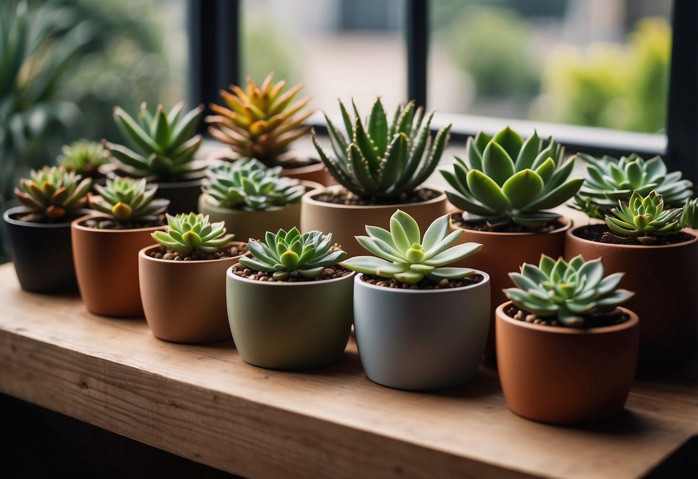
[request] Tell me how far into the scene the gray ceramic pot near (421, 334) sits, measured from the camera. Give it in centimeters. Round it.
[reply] 79 centimeters
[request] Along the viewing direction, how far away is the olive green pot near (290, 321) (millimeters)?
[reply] 828 millimeters
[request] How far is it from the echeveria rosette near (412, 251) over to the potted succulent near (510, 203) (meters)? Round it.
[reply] 0.10 meters
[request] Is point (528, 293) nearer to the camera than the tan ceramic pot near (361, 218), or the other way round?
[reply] Point (528, 293)
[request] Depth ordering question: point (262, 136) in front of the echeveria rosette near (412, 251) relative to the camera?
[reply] No
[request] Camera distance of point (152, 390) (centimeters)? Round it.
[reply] 85 centimeters
